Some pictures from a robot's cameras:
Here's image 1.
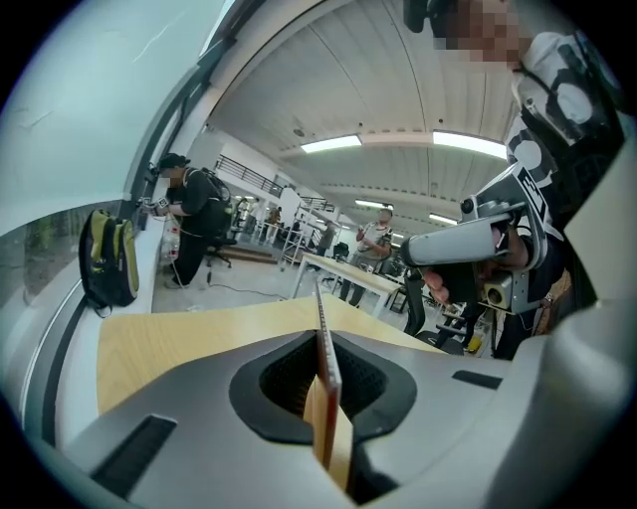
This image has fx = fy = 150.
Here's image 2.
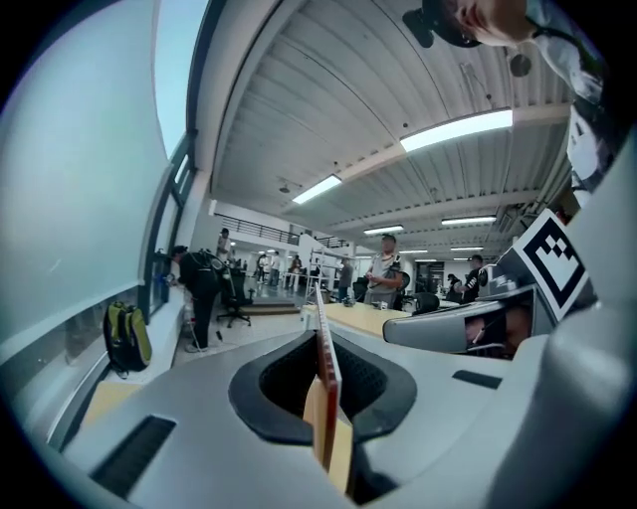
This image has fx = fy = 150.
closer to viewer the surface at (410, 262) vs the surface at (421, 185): the surface at (421, 185)
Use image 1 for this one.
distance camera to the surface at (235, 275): 2.11 m
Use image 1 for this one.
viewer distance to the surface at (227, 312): 0.25 m
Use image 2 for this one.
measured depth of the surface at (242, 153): 1.95 m
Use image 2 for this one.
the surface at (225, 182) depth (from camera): 2.75 m
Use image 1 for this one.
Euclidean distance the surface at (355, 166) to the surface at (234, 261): 3.25 m
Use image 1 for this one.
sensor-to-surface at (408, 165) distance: 2.25 m
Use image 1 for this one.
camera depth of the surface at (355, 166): 3.00 m
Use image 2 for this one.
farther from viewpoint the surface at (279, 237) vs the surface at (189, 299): the surface at (279, 237)
